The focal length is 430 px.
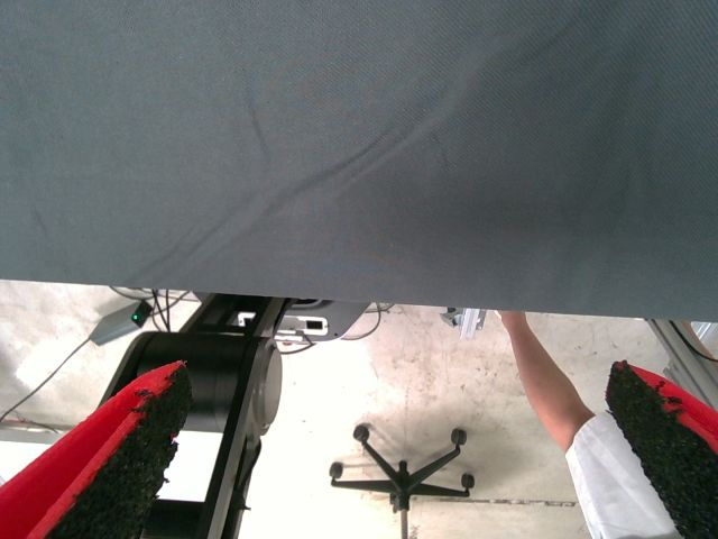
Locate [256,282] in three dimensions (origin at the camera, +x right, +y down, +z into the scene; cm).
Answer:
(-5.6, 0.3, 23.0)

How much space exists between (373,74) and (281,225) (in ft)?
0.26

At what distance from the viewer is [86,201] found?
0.668ft

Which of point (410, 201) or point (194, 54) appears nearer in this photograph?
point (194, 54)

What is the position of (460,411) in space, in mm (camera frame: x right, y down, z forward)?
(381, 517, 1668)

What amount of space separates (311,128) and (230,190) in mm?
49

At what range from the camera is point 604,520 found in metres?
0.78

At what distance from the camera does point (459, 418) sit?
5.566 feet

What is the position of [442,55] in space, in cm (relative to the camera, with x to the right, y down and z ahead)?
(3.0, -8.2, 15.9)

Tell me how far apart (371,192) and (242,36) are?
0.260ft

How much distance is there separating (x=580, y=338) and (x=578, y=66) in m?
1.28

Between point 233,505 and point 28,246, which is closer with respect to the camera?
point 28,246

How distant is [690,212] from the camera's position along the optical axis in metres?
0.20

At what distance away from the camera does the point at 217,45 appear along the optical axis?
0.16 m

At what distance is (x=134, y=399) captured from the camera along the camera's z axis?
0.259 ft

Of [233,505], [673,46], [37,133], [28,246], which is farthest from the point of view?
[233,505]

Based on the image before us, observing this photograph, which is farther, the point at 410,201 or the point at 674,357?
the point at 674,357

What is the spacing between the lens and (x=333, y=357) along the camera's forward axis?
1.48 meters

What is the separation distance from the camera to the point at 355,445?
1.83 meters

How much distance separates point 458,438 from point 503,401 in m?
0.28

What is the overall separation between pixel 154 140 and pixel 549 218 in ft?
0.59

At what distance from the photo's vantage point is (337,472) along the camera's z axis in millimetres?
1923

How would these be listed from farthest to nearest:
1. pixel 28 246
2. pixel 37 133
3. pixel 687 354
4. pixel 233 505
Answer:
1. pixel 687 354
2. pixel 233 505
3. pixel 28 246
4. pixel 37 133
